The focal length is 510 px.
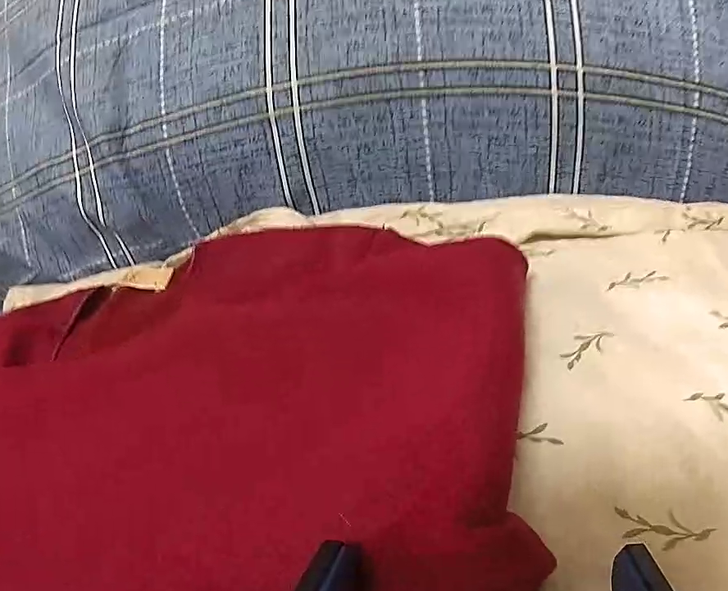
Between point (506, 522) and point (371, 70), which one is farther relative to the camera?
point (371, 70)

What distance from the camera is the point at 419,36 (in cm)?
25.7

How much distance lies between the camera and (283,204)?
1.005 ft

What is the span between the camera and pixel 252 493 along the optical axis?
4.84 inches

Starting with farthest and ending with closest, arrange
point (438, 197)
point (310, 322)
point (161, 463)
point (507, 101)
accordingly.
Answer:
point (438, 197) > point (507, 101) > point (310, 322) > point (161, 463)

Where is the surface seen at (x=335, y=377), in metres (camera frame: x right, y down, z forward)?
(-0.009, 0.024, 0.150)

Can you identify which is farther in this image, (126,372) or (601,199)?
(601,199)

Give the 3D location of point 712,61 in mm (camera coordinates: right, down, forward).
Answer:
(186, -153, 221)

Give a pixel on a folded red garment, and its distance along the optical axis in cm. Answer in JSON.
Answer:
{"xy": [208, 413], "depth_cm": 15.1}

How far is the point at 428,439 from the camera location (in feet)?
0.402

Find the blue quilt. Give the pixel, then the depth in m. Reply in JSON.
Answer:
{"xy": [429, 63], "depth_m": 0.261}

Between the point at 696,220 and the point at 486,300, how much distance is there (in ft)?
0.533

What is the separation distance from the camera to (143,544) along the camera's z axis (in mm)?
120

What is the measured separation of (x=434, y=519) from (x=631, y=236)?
0.601ft

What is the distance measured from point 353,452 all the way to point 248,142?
22.2 centimetres

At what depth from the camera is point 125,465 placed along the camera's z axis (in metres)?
0.143

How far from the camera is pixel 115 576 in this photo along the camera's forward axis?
4.55 inches

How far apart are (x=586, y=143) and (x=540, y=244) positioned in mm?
78

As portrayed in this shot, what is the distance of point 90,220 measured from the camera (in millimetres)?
318
